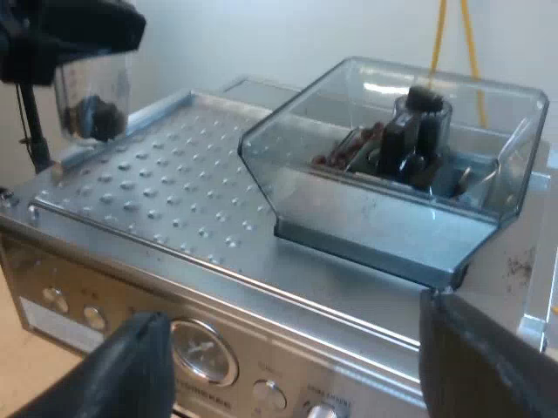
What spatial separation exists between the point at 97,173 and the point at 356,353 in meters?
0.210

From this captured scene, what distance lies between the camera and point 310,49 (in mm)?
1127

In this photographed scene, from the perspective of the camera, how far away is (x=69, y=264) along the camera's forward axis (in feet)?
0.967

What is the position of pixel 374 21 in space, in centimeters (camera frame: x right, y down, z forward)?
(17.0, -38.4, 104.0)

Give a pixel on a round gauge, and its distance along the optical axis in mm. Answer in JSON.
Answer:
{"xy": [200, 350], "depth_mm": 284}

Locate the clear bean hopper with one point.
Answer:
(392, 165)

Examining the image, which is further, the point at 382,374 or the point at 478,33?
the point at 478,33

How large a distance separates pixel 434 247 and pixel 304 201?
0.066 meters

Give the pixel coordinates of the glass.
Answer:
(91,91)

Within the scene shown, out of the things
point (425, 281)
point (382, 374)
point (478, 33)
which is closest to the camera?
point (382, 374)

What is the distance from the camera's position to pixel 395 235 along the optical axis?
0.838ft

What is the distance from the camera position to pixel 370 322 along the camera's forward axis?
24.0 cm

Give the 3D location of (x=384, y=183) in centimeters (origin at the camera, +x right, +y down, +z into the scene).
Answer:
(4.3, -1.6, 23.7)

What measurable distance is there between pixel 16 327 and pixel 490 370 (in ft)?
1.191

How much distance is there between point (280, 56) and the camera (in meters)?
1.167

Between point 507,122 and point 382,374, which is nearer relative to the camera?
point 382,374

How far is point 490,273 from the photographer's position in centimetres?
27.5

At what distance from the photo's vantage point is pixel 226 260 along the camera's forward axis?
0.277 metres

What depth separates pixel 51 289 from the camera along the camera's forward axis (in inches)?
12.47

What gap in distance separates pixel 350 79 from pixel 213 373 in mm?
215
